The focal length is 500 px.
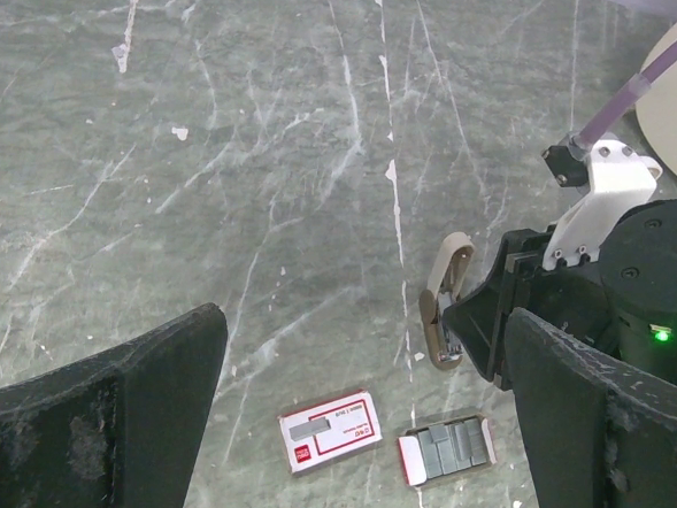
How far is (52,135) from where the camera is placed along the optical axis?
14.82 inches

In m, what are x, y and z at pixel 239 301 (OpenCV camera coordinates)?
(-0.072, 0.035, 0.376)

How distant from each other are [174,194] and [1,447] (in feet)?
1.109

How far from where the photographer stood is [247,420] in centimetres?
35.2

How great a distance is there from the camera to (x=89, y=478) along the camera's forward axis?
85 millimetres

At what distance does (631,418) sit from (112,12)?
0.471m

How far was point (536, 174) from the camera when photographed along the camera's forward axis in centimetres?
49.3

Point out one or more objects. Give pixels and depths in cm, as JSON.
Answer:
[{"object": "staples", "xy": [451, 449], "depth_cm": 37.5}]

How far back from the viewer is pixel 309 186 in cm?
42.0

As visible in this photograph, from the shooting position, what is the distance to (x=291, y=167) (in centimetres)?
42.0

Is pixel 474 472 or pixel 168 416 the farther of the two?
pixel 474 472

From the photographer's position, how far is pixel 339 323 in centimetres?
39.1

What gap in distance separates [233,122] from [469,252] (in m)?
0.219

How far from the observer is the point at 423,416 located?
1.266ft

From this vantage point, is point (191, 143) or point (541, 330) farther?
point (191, 143)

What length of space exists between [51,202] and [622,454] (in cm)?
38.4

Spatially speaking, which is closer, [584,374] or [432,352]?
[584,374]

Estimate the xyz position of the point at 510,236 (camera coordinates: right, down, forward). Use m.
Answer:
(0.101, -0.010, 0.281)
